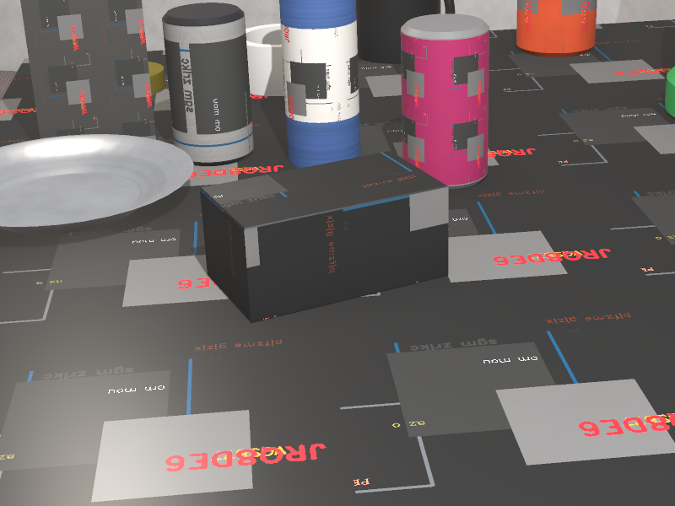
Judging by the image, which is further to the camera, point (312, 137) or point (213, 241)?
point (312, 137)

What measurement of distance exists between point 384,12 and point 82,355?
64.9cm

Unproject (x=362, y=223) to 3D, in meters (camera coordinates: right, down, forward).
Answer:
(0.015, -0.018, 0.744)

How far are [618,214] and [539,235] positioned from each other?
0.229 ft

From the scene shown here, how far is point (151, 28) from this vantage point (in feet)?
14.012

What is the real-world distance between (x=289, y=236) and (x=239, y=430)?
14.3 cm

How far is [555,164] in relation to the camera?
0.969m

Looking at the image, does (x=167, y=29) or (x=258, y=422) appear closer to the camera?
(x=258, y=422)

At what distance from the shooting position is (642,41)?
4.292 feet

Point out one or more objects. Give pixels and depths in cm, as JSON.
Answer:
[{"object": "can", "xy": [208, 82], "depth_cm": 96.4}, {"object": "plate", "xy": [84, 180], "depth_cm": 96.5}]

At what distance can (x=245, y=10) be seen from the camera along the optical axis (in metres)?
4.151

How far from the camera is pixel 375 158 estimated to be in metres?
0.814

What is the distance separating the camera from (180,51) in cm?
95.9

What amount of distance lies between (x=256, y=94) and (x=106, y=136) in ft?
0.698

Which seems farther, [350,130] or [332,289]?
[350,130]

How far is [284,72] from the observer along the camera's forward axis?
38.04 inches

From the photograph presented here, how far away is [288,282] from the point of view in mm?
737

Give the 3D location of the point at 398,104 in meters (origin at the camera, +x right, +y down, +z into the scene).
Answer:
(0.057, -0.138, 1.132)
